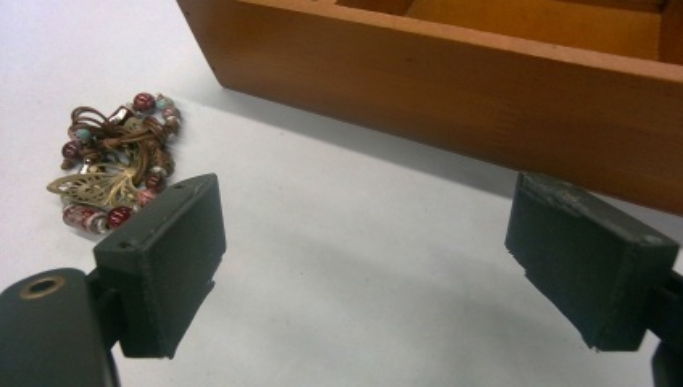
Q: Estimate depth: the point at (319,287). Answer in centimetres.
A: 12.0 cm.
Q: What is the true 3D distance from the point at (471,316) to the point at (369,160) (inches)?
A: They're about 2.8 in apart.
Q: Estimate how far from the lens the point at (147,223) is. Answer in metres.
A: That's 0.069 m.
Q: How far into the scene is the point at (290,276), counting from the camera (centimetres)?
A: About 12.4 cm from the camera.
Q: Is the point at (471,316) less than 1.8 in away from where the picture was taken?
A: no
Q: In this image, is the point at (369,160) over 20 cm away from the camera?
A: no
